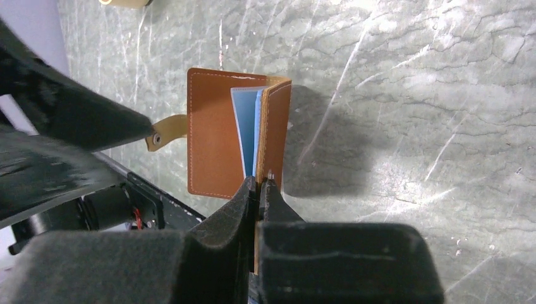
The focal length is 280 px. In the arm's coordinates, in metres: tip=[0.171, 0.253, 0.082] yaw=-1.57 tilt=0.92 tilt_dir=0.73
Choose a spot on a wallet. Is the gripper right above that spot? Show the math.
Wallet: pixel (250, 97)
Spot straight below the gripper: (331, 158)
Offset right in the picture: about -0.012 m
Offset up in the picture: about 0.046 m
Picture right, in the arm's axes = (cos(yaw), sin(yaw)) = (cos(-1.57), sin(-1.57)) = (0.001, -1.000)
Picture up, in the arm's axes = (-sin(yaw), cos(yaw)) = (1.000, 0.001)
Move = offset right * picture right + offset up * picture up = -0.012 * (0.001, -1.000) + 0.046 * (1.000, 0.001) = (0.046, 0.012) m
Goal = tip + move = (0.171, 0.253) + (0.046, 0.012) = (0.217, 0.265) m
Distance to move = sqrt(0.046^2 + 0.012^2) = 0.048 m
Lined up (within 0.02 m)? 0.048 >= 0.02, so no
